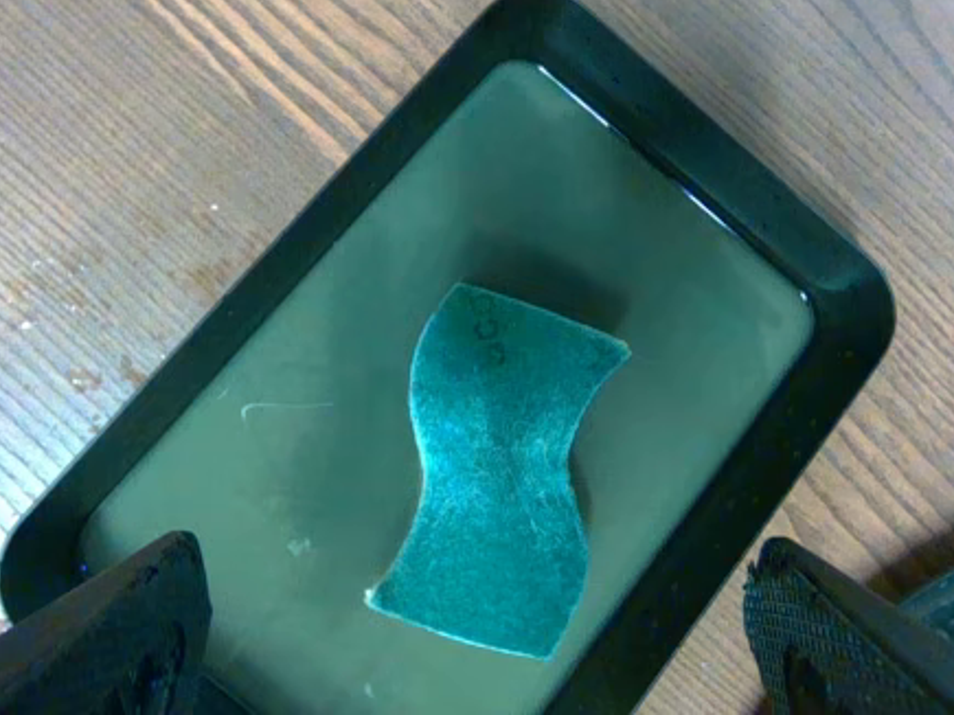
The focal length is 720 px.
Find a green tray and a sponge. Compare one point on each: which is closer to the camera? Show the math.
Green tray: pixel (825, 301), depth: about 28.7 cm
Sponge: pixel (496, 472), depth: about 24.1 cm
Comparison: 24.1 < 28.7
Answer: sponge
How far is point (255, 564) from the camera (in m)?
0.25
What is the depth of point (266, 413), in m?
0.26
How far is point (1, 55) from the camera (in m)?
0.26
